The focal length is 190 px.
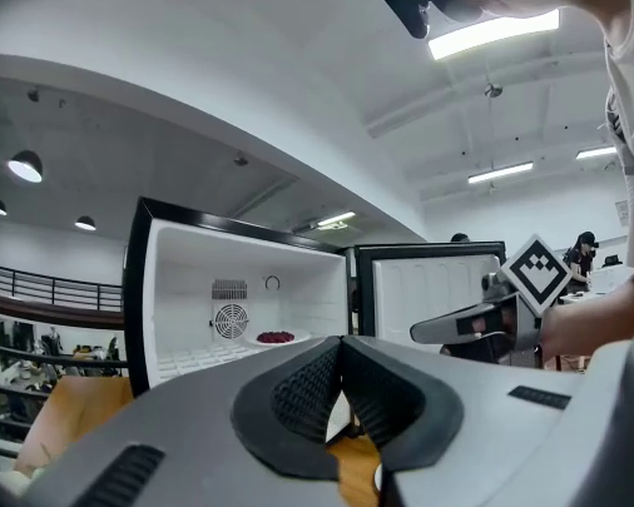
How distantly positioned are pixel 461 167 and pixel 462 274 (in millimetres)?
4146

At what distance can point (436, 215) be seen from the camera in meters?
4.163

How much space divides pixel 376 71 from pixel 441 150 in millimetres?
1967

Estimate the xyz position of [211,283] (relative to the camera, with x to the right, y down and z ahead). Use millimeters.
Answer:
(-245, 71, 417)

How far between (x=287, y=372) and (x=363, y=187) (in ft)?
8.068

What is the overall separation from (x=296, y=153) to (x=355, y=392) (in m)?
1.695

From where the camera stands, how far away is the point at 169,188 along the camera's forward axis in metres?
3.101

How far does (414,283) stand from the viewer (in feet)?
1.306

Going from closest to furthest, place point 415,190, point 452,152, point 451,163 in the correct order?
1. point 452,152
2. point 451,163
3. point 415,190

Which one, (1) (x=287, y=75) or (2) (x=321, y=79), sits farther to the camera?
(2) (x=321, y=79)

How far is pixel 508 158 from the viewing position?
7.904 feet

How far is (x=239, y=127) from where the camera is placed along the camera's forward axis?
3.707 ft

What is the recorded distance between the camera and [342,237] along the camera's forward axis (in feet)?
17.958

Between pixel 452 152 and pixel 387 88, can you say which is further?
pixel 452 152

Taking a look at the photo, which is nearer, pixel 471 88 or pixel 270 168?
pixel 471 88

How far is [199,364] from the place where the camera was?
0.262 meters

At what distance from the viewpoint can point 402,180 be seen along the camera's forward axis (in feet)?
11.272

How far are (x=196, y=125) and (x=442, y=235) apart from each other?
497.1 cm

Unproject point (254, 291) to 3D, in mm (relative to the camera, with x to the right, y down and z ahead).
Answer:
(-165, 100, 496)

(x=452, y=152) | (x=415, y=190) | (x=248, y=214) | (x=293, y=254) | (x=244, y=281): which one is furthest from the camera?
(x=248, y=214)

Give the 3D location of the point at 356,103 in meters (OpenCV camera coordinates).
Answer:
(0.516, -2.158, 2.215)

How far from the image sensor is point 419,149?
9.388ft

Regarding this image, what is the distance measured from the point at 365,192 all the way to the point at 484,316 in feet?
7.644
